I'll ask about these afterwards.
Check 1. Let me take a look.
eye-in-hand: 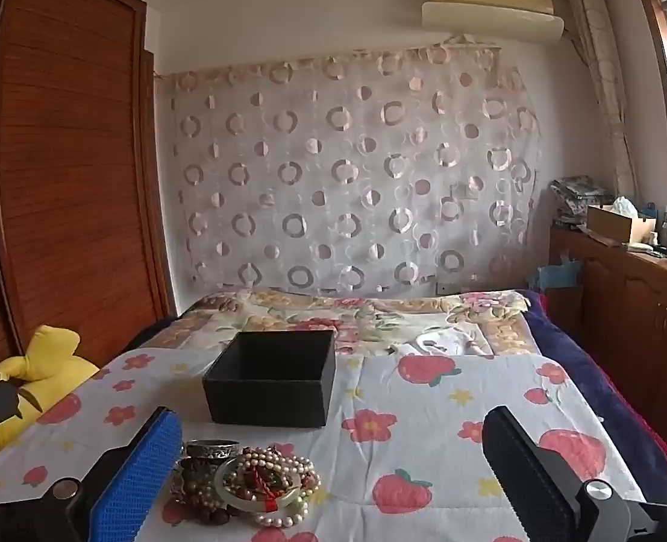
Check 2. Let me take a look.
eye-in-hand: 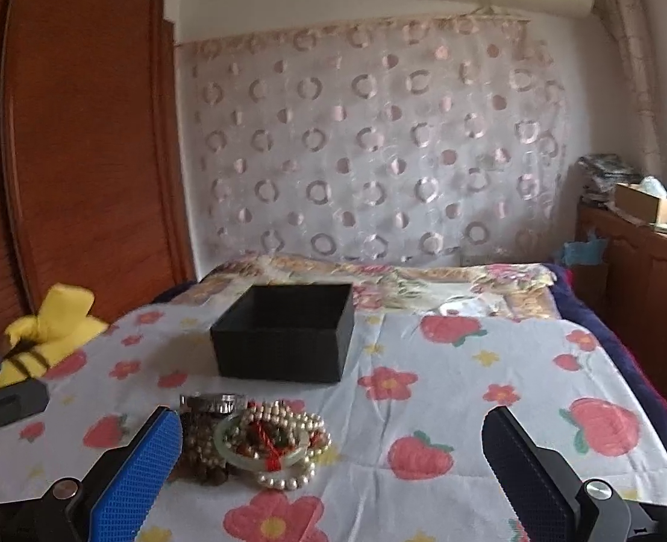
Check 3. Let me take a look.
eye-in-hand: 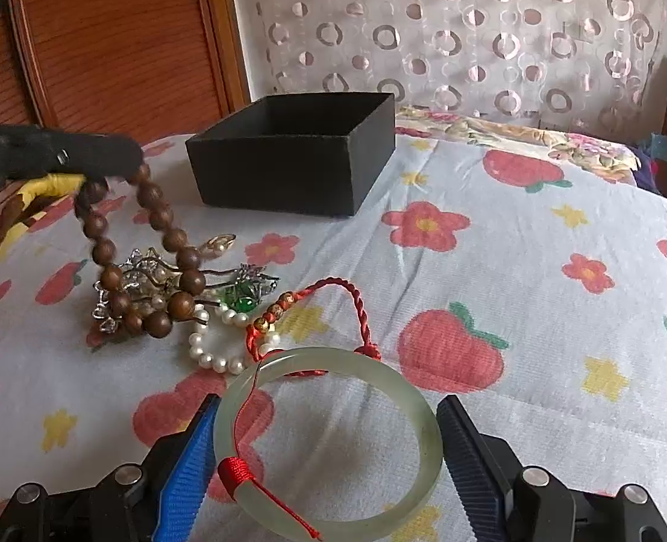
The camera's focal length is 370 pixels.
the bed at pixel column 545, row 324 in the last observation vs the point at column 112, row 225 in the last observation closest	The bed at pixel column 545, row 324 in the last observation.
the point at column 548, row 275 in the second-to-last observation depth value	1.240 m.
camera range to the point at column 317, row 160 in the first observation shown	2.140 m.
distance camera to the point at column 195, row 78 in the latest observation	1.111 m.
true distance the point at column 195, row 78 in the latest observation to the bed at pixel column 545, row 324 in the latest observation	1.319 m.
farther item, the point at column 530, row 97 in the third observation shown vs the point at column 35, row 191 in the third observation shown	The point at column 530, row 97 in the third observation shown.
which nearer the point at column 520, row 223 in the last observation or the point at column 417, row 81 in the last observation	The point at column 520, row 223 in the last observation.
